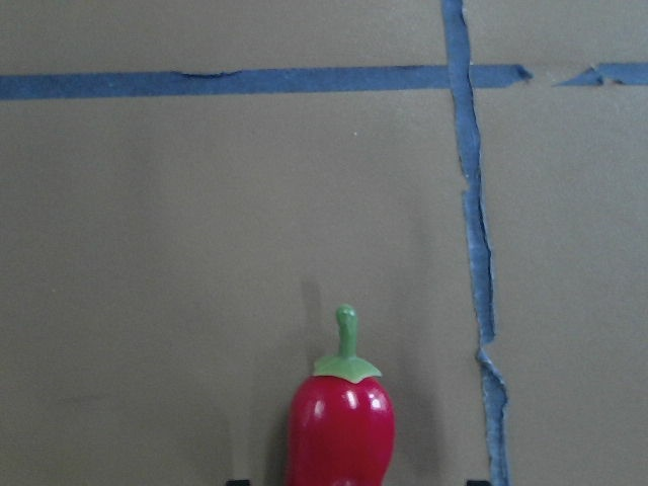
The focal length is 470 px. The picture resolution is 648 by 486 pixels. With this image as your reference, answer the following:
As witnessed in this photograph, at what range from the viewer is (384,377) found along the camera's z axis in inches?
6.66

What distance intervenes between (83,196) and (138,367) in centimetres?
6.5

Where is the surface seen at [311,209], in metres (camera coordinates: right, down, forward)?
(-0.005, -0.014, 0.177)

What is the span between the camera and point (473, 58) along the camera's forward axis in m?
0.191

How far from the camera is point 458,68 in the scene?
0.189 m

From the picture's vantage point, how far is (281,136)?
0.592 ft

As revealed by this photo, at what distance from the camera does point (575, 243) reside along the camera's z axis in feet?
0.596

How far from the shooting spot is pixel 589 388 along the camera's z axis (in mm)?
174

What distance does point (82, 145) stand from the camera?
0.175 m

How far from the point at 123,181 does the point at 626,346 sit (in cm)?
19.8

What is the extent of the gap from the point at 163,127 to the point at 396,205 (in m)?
0.093

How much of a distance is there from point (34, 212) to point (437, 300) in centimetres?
15.0

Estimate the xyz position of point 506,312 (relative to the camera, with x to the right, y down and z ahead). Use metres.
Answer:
(0.068, 0.025, 0.176)

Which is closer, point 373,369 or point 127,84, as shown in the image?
point 373,369

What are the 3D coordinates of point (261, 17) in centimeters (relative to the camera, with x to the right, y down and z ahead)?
(-2.5, -9.1, 18.7)

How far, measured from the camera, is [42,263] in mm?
167

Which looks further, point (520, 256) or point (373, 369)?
point (520, 256)

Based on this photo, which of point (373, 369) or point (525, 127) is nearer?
point (373, 369)

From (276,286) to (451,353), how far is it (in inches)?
2.69

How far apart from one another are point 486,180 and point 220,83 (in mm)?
110

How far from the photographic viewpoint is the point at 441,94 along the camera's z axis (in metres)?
0.187
